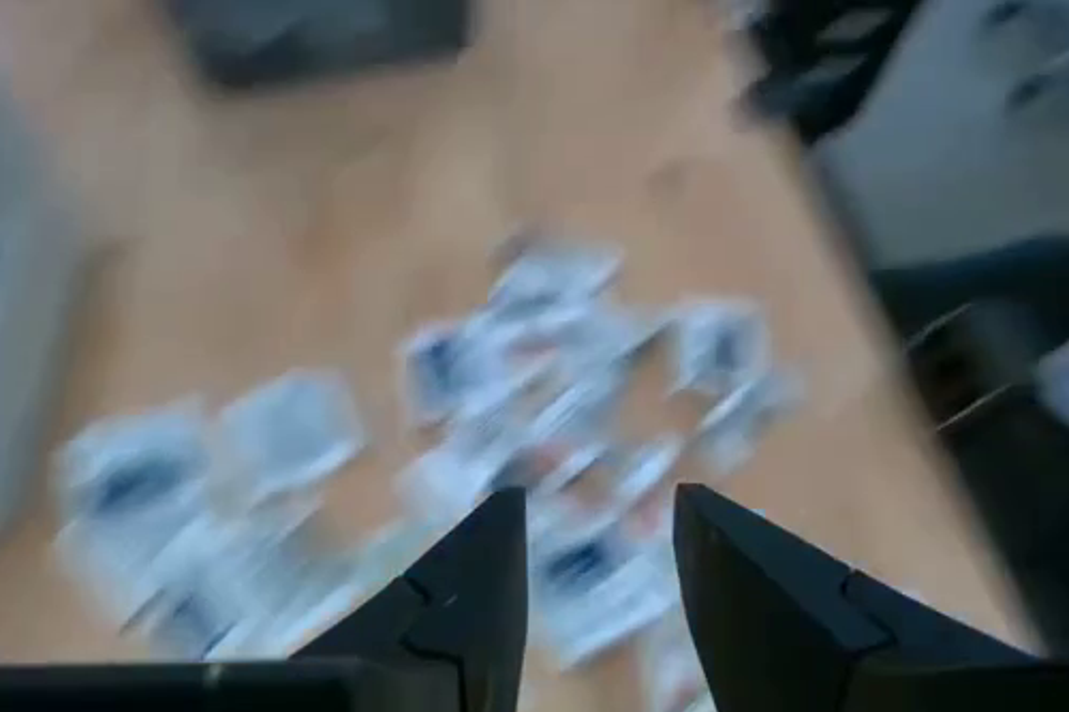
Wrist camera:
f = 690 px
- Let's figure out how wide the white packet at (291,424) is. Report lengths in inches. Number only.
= 2.0
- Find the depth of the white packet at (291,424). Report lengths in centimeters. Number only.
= 29.9
